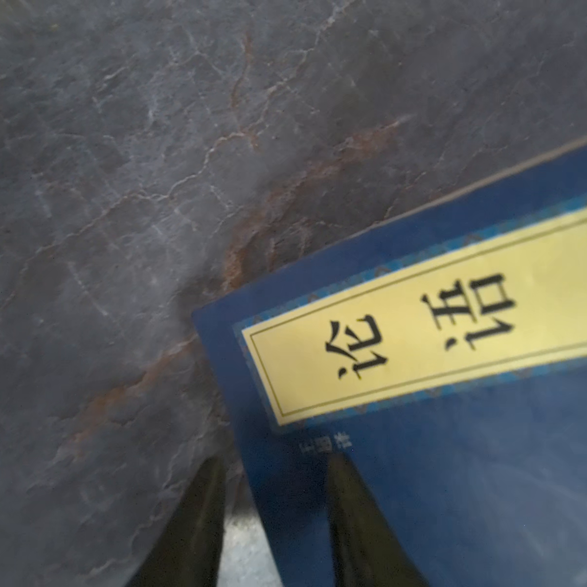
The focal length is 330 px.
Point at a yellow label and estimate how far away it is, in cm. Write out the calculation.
Location: (563, 290)
Opposite edges: (449, 252), (475, 378)
Size in pixels = √((475 − 449)² + (378 − 252)²) = 129 px
Actual size ≈ 2.8 cm
Depth = focal length × actual size ÷ size in pixels = 330 × 2.8 ÷ 129 = 7.2 cm
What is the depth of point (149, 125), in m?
0.124
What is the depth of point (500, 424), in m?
0.075
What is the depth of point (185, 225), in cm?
12.3
